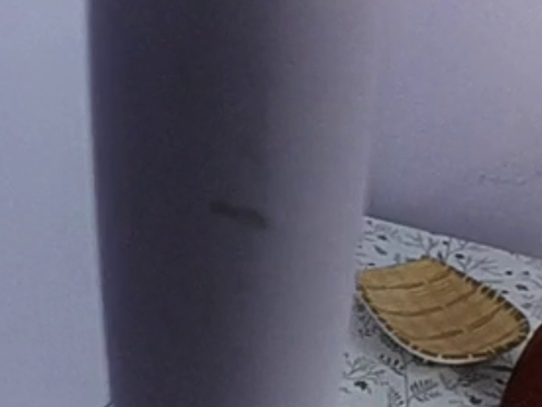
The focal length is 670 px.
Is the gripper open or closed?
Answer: It isn't possible to tell, because no gripper jaws can be clearly made out in the photo.
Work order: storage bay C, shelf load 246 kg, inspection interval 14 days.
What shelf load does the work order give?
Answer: 246 kg
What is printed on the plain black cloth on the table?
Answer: The cloth isn't plain black; it is pale with a dark pattern of leaves and branches.
Find the depth of the surface at 495,205.
Answer: 982 millimetres.
What distance is the woven tray seen at 438,311 from the camera at?
Answer: 750 millimetres.
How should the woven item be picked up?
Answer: Gently by its rim, without crushing it.
